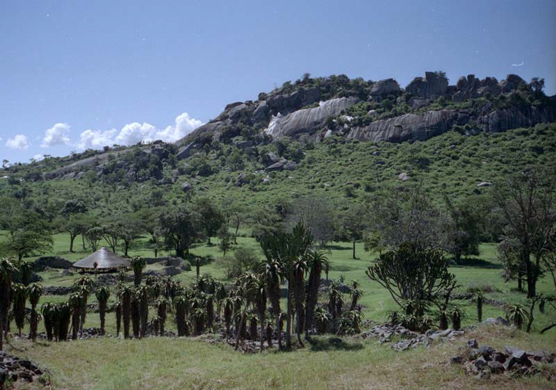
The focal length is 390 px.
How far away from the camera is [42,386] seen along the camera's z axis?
1862 cm

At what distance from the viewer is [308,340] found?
31109 mm

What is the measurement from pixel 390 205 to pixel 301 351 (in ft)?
117

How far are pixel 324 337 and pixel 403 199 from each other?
39.0m

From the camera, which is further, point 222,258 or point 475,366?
point 222,258

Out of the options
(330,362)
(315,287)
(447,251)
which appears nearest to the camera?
(330,362)

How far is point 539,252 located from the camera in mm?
40969

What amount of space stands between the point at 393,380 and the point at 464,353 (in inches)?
152

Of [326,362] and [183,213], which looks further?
[183,213]

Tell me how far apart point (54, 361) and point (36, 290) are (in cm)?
986

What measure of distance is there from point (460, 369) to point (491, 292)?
101ft

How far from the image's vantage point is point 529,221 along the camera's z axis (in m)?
47.8

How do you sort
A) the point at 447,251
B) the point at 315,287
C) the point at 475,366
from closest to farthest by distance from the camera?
the point at 475,366
the point at 315,287
the point at 447,251

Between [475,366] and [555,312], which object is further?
[555,312]

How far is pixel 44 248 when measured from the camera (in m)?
66.4

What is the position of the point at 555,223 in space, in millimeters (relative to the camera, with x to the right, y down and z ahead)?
(38254, 3926, 53438)

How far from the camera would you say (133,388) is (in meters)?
19.5

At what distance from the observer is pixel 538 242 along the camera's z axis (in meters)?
45.9

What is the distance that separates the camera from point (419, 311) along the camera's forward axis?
32500mm

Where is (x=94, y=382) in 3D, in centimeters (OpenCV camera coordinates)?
(-1016, 1037, 2144)

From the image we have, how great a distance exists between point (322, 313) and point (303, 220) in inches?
1604

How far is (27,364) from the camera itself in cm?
1972

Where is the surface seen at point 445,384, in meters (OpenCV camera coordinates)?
(7.16, 8.09, 16.55)
